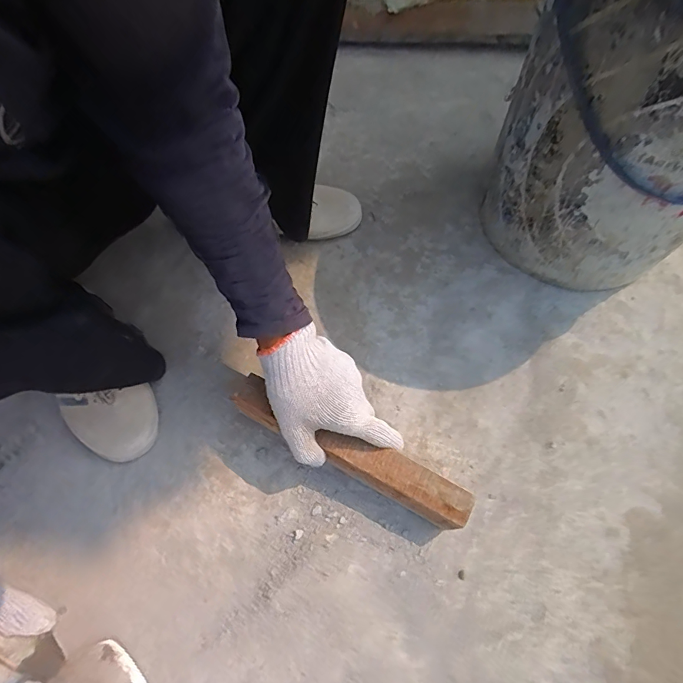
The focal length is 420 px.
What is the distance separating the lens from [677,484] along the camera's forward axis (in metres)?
0.464

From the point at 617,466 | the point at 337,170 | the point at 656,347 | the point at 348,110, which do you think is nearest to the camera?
the point at 617,466

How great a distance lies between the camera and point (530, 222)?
20.11 inches

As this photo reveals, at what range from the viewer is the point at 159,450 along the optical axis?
489 millimetres

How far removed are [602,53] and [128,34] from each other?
35.5cm

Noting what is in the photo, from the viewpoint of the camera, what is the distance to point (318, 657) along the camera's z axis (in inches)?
15.90

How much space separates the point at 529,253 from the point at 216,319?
424 mm

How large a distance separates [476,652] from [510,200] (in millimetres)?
500

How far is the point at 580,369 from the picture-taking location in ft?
1.710

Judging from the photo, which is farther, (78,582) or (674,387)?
(674,387)

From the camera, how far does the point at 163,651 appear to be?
1.331 ft

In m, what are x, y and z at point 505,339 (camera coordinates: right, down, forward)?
(0.212, -0.003, 0.540)

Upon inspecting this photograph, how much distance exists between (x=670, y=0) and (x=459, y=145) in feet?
1.376

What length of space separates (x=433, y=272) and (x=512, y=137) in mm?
186

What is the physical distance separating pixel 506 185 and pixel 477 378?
24.4 centimetres

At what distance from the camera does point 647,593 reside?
42.1 cm

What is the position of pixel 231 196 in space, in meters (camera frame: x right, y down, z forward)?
(-0.085, -0.112, 0.323)

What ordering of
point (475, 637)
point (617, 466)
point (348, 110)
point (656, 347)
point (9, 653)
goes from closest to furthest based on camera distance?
point (9, 653), point (475, 637), point (617, 466), point (656, 347), point (348, 110)

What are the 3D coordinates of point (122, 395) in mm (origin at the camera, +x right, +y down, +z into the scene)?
(-249, 62, 475)

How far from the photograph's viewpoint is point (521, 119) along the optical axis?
46.3 cm

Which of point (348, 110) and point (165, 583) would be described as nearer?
point (165, 583)

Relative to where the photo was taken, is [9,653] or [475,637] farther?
[475,637]

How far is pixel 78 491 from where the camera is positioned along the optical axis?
1.544ft
